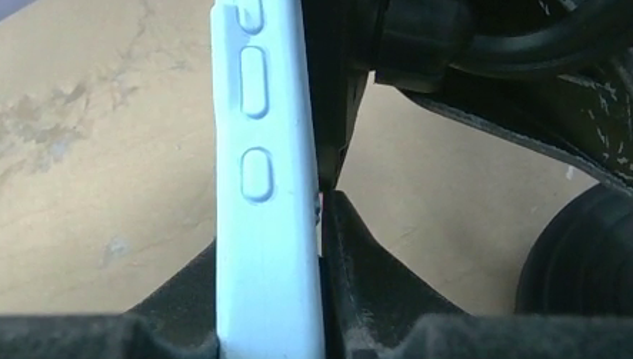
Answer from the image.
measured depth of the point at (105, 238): 31.8 centimetres
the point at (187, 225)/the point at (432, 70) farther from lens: the point at (187, 225)
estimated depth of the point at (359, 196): 27.3 centimetres
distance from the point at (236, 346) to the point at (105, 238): 26.9 centimetres
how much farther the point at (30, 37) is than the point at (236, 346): 42.8 centimetres
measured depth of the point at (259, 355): 6.8 centimetres
